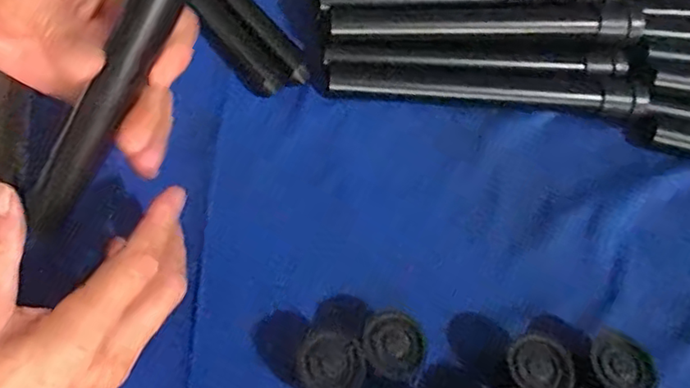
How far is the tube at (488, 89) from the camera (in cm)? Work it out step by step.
Edge pixels: (329, 73), (649, 97)
Real size: about 25.5 cm
Size in the image = sqrt((649 - 329)^2 + (97 - 73)^2) = 321 px
Focal length: about 580 px
Depth = focal length * real size / size in the image = 580 * 25.5 / 321 = 46.1 cm
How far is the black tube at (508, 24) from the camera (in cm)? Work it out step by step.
Edge pixels: (330, 20), (645, 20)
Real size: about 25.4 cm
Size in the image = 645 - 330 = 315 px
Depth = focal length * real size / size in the image = 580 * 25.4 / 315 = 46.8 cm
